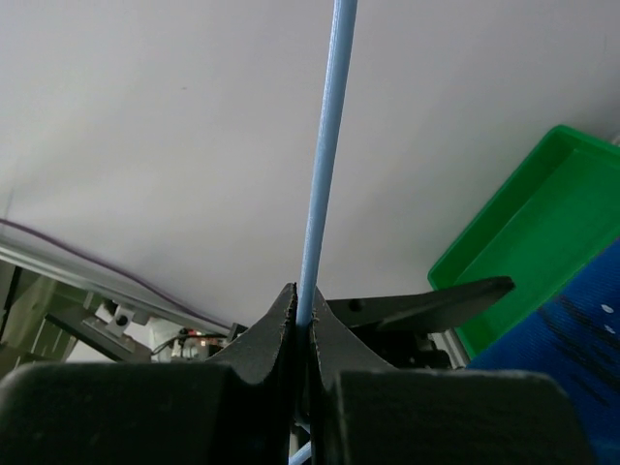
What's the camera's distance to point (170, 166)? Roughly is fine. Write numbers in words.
sixty-six centimetres
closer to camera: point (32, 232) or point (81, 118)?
point (81, 118)
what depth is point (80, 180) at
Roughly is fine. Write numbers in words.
sixty-seven centimetres
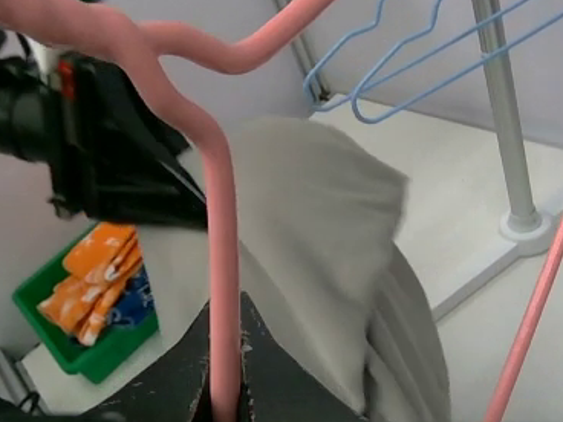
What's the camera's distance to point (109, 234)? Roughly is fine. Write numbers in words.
eighty-five centimetres
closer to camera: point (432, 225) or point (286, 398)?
point (286, 398)
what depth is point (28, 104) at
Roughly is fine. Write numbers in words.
thirty-four centimetres
